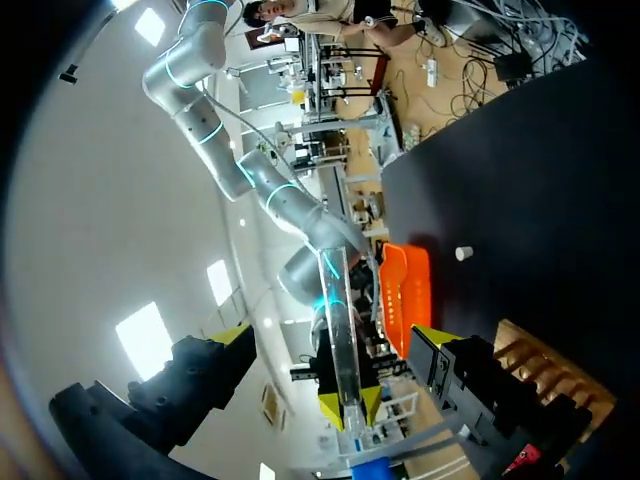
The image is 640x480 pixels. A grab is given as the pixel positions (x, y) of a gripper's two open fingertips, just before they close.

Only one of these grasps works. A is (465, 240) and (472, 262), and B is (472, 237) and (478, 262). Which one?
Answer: A

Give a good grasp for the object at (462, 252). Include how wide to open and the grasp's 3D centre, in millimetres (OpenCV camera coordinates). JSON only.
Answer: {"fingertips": [[465, 239], [470, 263]], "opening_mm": 41, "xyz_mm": [229, 2, 301]}

